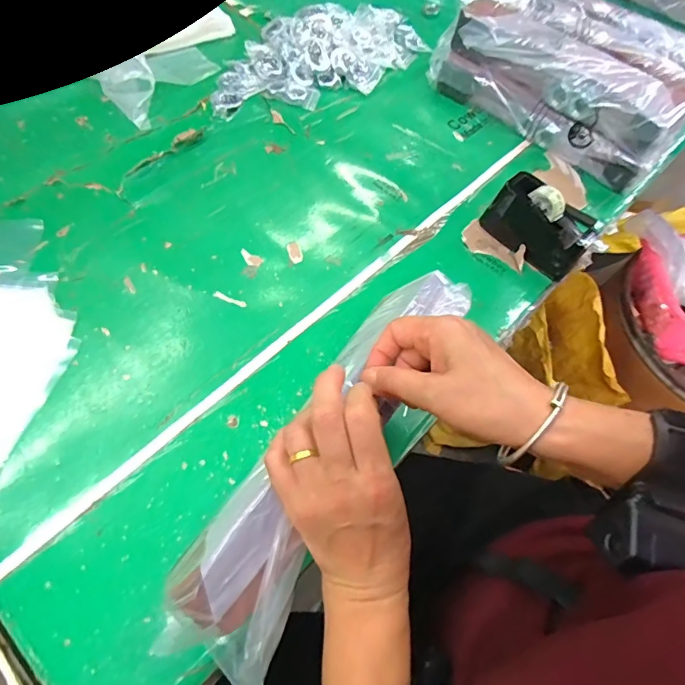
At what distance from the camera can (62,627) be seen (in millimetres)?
322

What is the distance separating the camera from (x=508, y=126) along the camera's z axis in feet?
2.048

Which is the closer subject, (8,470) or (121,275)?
(8,470)

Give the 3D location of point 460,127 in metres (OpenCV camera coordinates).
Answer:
(0.158, -0.289, 0.619)

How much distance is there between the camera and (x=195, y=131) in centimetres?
55.4

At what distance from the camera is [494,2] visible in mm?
605

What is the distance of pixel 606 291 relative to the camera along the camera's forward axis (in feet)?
2.792

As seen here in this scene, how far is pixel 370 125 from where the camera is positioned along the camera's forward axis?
609 millimetres

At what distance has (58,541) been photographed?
344 millimetres

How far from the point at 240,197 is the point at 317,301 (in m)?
0.165

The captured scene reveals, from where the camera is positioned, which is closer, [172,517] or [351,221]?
[172,517]

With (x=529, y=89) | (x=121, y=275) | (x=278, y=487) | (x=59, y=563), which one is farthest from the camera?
(x=529, y=89)

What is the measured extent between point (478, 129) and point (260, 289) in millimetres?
387

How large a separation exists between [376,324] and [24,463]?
31.4 centimetres

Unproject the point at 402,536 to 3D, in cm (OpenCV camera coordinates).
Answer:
(3.9, 12.7, 30.2)

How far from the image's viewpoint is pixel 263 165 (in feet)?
1.818

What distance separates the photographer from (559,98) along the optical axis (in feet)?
1.895

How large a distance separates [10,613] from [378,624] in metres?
0.260

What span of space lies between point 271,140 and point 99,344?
0.325 m

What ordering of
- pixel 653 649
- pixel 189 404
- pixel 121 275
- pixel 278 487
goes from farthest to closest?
1. pixel 121 275
2. pixel 189 404
3. pixel 278 487
4. pixel 653 649

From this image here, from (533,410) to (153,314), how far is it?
0.349m

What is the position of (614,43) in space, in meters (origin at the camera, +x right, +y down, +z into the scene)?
(0.343, -0.378, 0.587)

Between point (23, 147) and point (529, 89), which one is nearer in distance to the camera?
point (23, 147)
